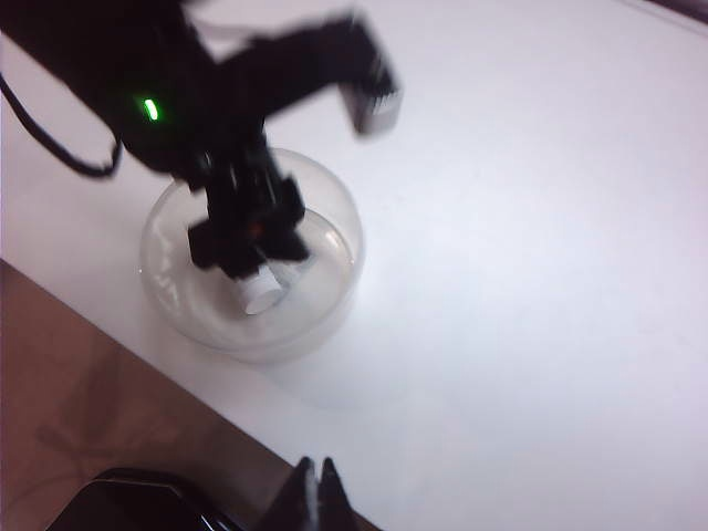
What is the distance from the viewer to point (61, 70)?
7.52 inches

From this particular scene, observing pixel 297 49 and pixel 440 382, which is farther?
pixel 440 382

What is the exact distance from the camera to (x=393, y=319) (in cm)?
40.4

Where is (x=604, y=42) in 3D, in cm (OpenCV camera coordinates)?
(24.2, -21.9, 50.1)

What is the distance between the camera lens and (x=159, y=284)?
16.43 inches

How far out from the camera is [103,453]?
111.3 cm

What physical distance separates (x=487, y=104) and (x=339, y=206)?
0.175 m

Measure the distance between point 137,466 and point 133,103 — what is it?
1.096 metres

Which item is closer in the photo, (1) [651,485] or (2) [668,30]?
(1) [651,485]

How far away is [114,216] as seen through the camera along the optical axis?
1.452 feet

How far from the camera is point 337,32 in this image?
0.750 feet

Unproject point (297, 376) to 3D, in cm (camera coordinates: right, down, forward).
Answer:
(-4.9, 8.7, 38.9)

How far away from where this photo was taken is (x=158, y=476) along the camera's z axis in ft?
3.515

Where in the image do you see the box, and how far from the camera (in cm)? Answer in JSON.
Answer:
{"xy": [261, 292], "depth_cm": 40.4}

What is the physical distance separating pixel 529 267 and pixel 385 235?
0.401ft

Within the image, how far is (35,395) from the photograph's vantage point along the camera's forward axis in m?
1.166

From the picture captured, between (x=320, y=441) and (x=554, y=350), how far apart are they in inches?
7.58

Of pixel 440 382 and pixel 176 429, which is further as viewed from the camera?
pixel 176 429
